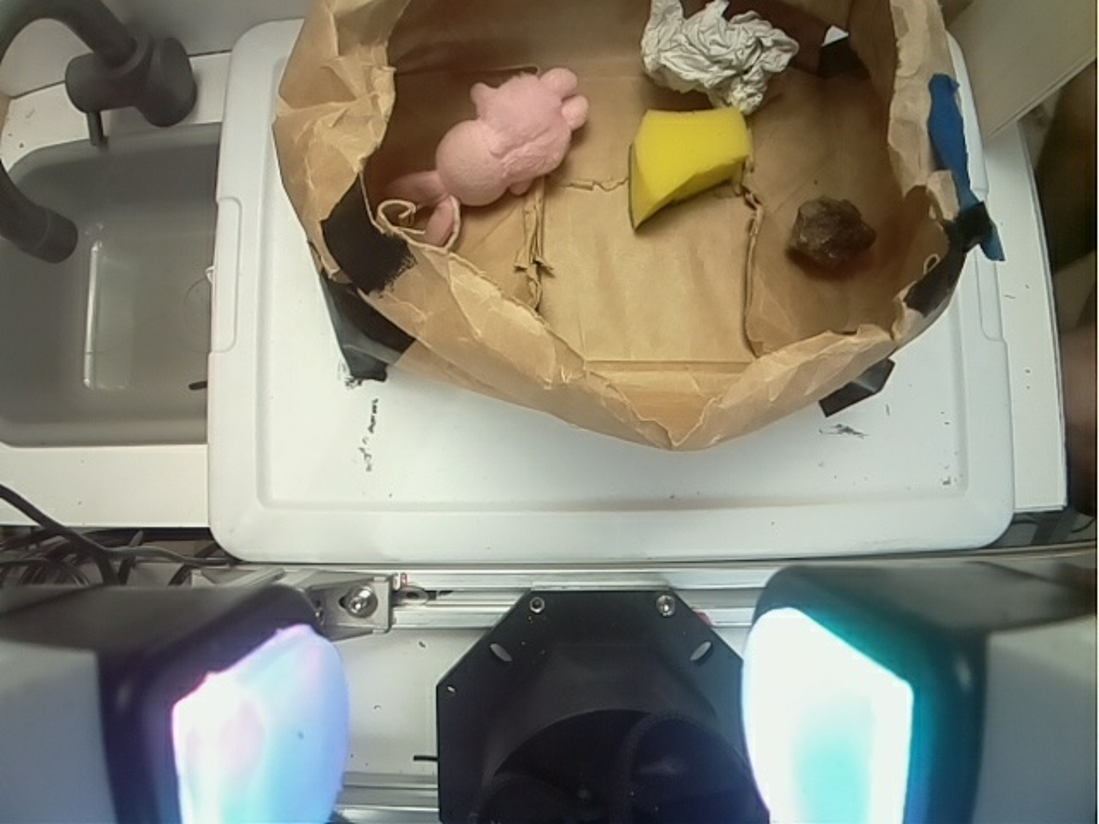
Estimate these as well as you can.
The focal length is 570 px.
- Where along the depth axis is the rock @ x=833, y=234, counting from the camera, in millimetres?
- about 256mm
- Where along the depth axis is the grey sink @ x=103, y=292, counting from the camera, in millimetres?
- about 389mm
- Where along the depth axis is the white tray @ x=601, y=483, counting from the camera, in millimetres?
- about 282mm
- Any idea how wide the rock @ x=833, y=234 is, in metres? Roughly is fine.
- about 0.04m
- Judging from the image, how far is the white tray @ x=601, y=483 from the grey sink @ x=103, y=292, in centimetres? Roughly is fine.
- about 38cm
